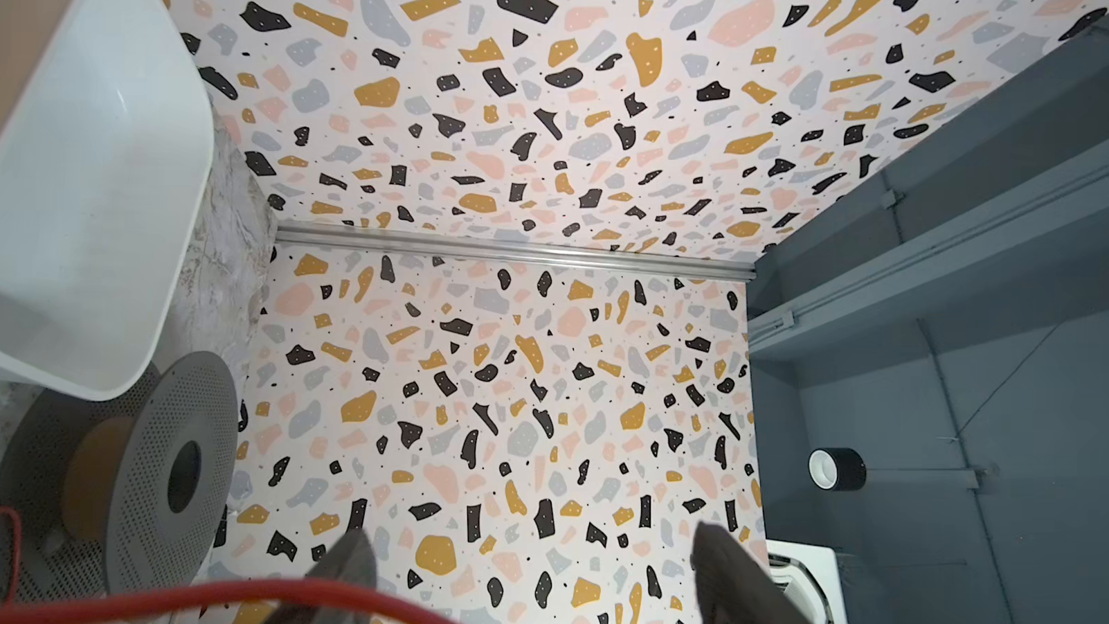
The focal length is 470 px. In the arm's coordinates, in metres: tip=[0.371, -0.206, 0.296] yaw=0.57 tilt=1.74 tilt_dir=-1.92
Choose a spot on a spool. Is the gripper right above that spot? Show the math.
Spool: at (118, 509)
Going straight down, the gripper lands at: (207, 594)
Offset right in the image ≈ -0.283 m
Offset up in the image ≈ 0.040 m
Image right, in the arm's axes = (cos(yaw), sin(yaw)) = (cos(0.57), sin(0.57)) = (0.842, 0.540)
Image up, in the arm's axes = (-sin(yaw), cos(yaw)) = (-0.540, 0.842)
Move = offset right * image right + offset up * image up = -0.283 * (0.842, 0.540) + 0.040 * (-0.540, 0.842) = (-0.260, -0.119) m
Target = tip + move = (0.371, -0.206) + (-0.260, -0.119) = (0.111, -0.325) m
Distance to move = sqrt((-0.260)^2 + (-0.119)^2) = 0.286 m
Lined up (within 0.02 m)? 0.286 >= 0.02, so no
